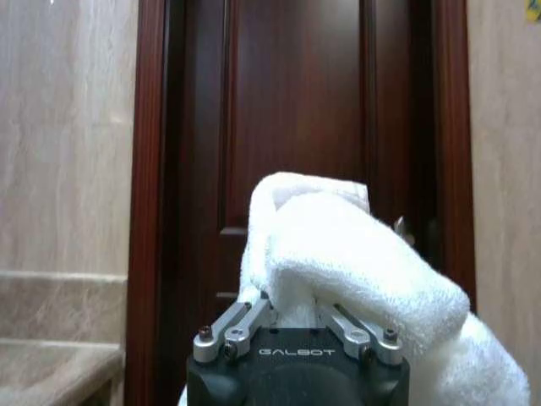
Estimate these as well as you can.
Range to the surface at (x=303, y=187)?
About 24.9 cm.

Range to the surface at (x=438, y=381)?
About 15.3 cm.

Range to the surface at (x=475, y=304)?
About 62.8 cm.

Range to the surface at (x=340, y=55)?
About 80.4 cm.

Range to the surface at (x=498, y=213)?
About 66.9 cm.

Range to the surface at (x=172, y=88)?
About 73.1 cm.

